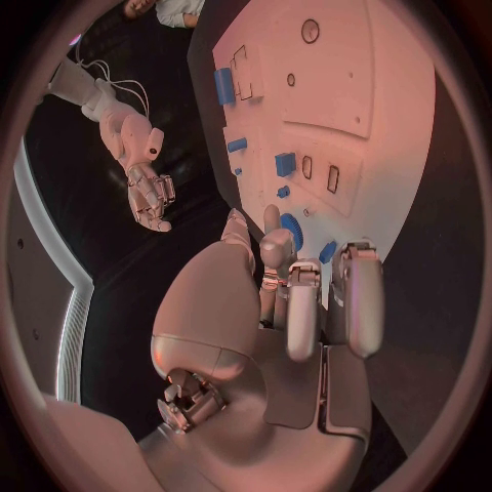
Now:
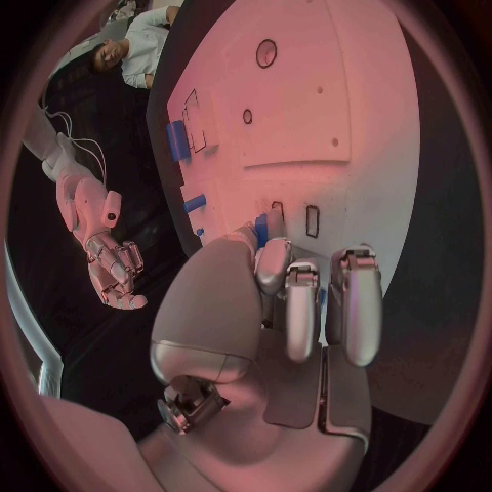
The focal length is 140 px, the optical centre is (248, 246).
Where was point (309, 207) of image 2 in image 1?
[331, 167]
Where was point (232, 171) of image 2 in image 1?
[273, 122]
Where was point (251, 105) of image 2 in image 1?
[295, 71]
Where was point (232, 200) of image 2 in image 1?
[270, 147]
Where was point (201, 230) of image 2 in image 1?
[239, 170]
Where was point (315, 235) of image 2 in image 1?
[333, 191]
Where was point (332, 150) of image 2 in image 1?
[355, 126]
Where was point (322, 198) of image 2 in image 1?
[343, 162]
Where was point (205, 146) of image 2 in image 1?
[251, 96]
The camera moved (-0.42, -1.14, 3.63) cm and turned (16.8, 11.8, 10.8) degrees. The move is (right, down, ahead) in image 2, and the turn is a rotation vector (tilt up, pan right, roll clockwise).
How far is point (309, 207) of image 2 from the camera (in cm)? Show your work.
Match in image 1: (331, 167)
Lens distortion: too large to triangulate
Depth by eye ≈ 11.0 cm
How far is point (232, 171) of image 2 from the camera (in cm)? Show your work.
Match in image 1: (273, 122)
Lens distortion: too large to triangulate
Depth by eye ≈ 17.2 cm
